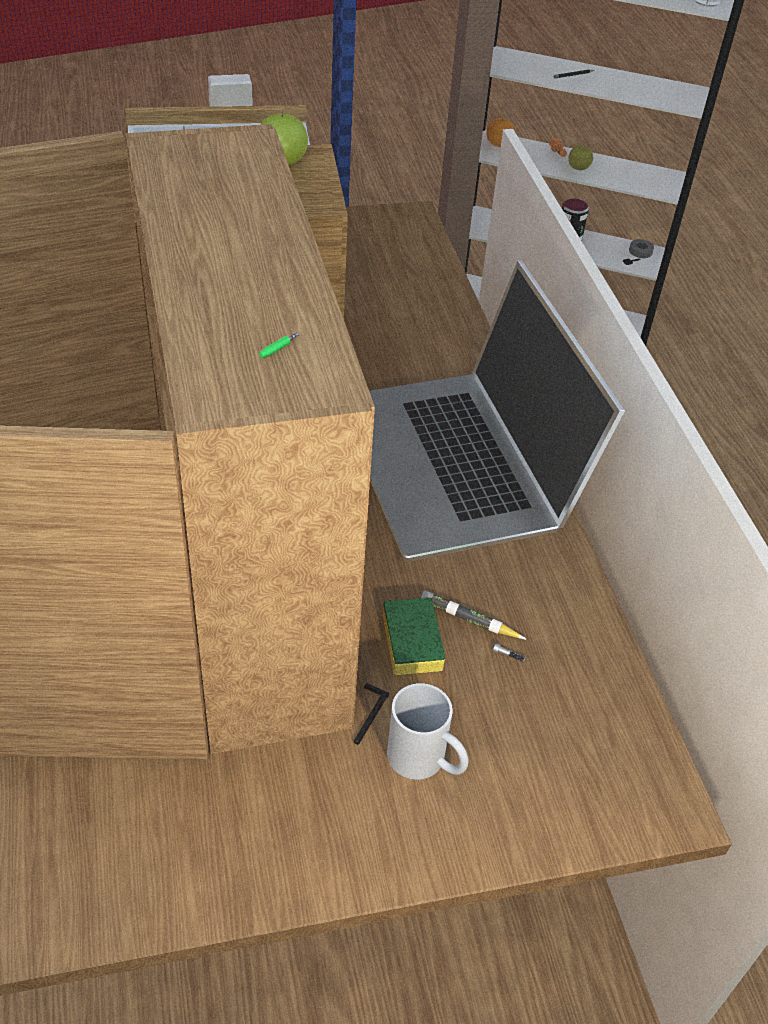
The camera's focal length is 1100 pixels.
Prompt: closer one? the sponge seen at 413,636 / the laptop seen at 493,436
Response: the sponge

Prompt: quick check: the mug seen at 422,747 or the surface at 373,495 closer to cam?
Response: the mug seen at 422,747

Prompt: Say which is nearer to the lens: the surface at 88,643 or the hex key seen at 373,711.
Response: the surface at 88,643

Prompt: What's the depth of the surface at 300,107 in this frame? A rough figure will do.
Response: 1.8 meters

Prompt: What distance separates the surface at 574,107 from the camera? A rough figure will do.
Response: 4.2 meters

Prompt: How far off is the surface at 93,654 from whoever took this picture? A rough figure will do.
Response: 1.1 meters

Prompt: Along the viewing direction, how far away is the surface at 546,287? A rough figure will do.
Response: 2.0 meters

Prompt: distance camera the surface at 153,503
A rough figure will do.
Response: 1.0 meters

